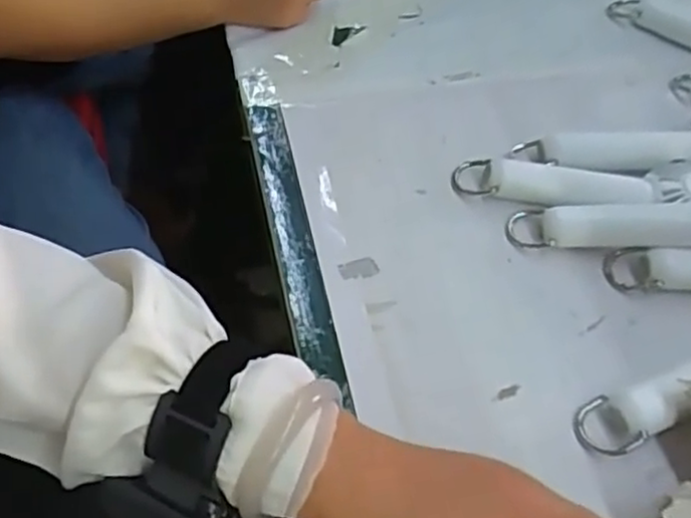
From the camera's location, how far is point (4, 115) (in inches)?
24.13

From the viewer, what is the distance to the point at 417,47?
55.3cm

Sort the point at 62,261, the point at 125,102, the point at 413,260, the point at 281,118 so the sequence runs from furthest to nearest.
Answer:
the point at 125,102, the point at 281,118, the point at 413,260, the point at 62,261

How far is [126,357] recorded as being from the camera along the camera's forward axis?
29.6 cm

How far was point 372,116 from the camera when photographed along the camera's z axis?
0.50 m

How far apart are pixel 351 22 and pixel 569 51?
6.73 inches

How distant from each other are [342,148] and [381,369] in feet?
0.52

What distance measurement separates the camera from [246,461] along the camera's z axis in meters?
0.30

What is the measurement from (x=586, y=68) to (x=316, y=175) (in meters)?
0.25

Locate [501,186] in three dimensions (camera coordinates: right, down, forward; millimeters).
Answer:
(96, -48, 472)

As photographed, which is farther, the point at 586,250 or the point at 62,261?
the point at 586,250

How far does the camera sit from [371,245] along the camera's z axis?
44.2 cm

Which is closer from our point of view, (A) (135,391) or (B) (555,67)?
(A) (135,391)

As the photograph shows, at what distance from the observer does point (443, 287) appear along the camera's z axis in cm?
43.6

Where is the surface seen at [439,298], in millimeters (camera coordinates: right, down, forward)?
(52, 22, 432)

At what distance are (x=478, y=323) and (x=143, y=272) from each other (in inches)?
7.85

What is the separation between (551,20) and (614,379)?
31.0 cm

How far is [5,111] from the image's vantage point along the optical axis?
614 mm

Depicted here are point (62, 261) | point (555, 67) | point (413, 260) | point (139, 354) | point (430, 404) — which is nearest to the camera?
point (139, 354)

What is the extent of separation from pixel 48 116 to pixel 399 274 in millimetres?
414

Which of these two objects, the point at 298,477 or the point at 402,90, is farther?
the point at 402,90

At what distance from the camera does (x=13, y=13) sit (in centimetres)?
45.8

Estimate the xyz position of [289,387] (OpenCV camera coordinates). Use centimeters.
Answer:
(-2.6, 5.7, 31.7)
